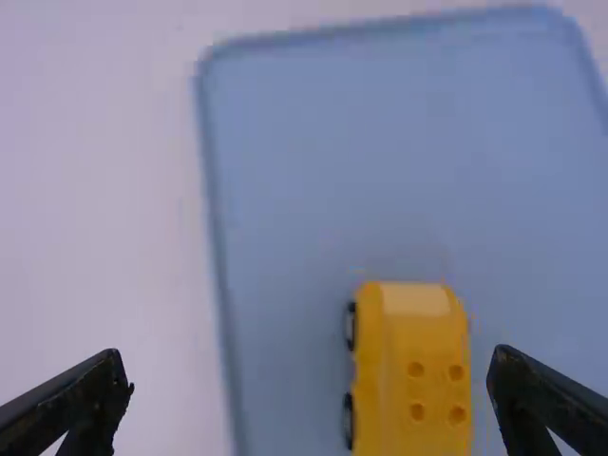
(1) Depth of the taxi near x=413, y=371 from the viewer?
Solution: 16.2 cm
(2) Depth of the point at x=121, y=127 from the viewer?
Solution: 25.3 cm
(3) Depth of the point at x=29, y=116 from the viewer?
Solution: 25.4 cm
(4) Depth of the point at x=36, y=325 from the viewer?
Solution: 22.2 cm
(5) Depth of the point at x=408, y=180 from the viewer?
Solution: 24.3 cm
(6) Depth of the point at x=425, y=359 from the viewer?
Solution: 16.0 cm
